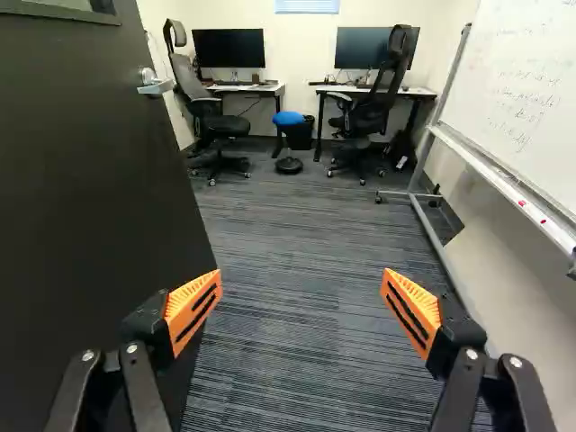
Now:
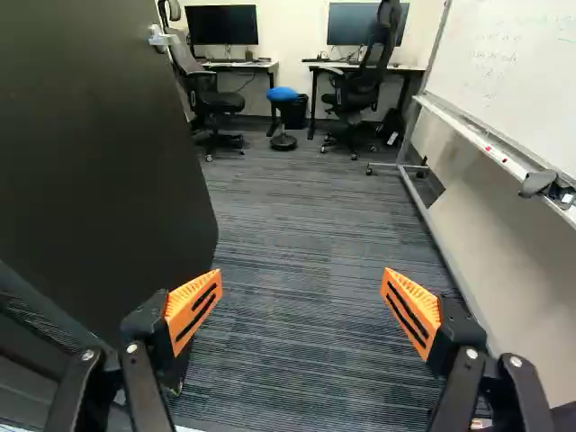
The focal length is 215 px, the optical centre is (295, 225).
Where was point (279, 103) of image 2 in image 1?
[285, 127]
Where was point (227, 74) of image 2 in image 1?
[233, 96]
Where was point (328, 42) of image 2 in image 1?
[336, 65]
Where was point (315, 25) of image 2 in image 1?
[323, 49]
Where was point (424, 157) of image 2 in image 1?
[436, 184]
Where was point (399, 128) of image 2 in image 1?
[408, 152]
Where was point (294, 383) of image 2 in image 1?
out of view
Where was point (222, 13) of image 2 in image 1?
[230, 37]
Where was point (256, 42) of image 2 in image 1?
[263, 65]
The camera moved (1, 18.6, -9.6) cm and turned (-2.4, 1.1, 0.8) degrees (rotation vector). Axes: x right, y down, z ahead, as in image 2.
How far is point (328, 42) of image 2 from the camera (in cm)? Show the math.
Match in image 1: (336, 65)
Lens distortion: small
Without the rotation = (336, 65) rotated by (2.4, -1.1, -0.8) degrees = (331, 51)
Shift in y = 51 - 42 = 9 px, too small to triangulate
Depth ≈ 234.7 cm
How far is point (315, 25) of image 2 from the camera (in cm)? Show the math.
Match in image 1: (323, 49)
Lens distortion: small
Without the rotation = (323, 49) rotated by (2.4, -1.1, -0.8) degrees = (317, 33)
Shift in y = 33 - 25 = 8 px, too small to triangulate
Depth ≈ 246.0 cm
